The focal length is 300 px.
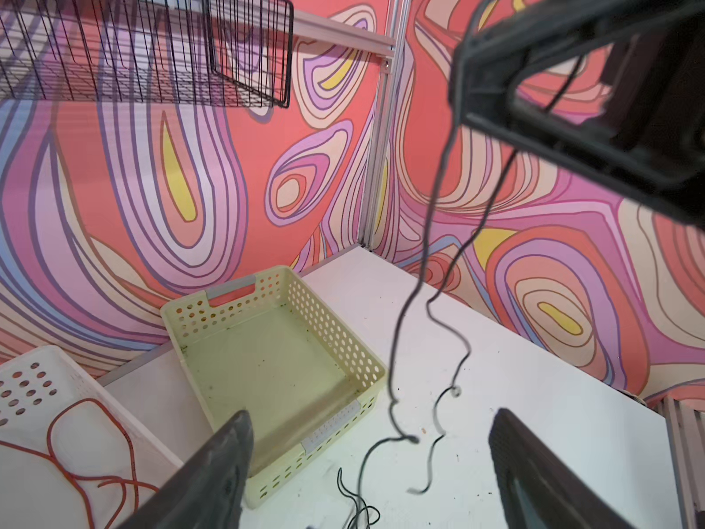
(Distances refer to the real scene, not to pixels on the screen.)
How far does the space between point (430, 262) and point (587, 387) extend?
406 mm

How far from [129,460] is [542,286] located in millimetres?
731

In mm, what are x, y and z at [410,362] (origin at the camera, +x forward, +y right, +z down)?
(530, 107, 165)

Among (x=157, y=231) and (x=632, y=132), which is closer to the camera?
(x=632, y=132)

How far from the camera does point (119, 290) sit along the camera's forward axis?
1.491 ft

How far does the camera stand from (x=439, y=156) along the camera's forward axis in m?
0.662

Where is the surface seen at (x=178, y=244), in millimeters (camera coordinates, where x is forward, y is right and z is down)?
(493, -277, -31)

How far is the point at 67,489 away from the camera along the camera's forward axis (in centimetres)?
34.7

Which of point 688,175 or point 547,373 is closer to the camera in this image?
point 688,175

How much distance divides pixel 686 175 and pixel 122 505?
1.638 ft

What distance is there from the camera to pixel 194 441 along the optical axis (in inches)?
15.71

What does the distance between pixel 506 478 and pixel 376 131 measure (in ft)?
2.427

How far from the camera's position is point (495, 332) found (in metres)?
0.613

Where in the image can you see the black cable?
[406, 307]

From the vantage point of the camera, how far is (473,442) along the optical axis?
42.8 cm

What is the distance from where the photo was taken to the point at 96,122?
365mm

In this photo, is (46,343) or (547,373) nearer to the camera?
(46,343)

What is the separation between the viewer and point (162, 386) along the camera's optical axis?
0.454 metres

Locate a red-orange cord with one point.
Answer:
[88, 404]
